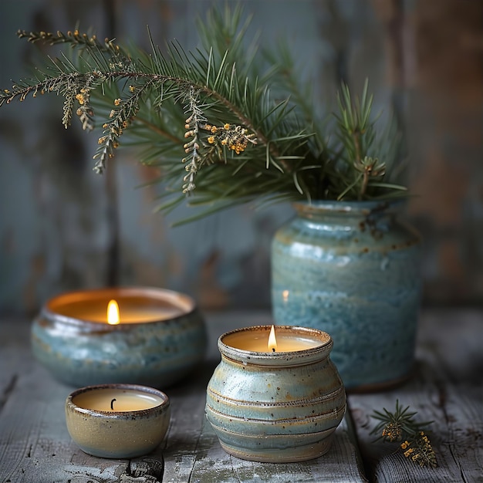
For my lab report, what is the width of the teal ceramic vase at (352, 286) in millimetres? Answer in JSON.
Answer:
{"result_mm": 126}
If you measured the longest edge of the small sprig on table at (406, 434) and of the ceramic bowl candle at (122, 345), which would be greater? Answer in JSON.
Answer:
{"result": "ceramic bowl candle"}
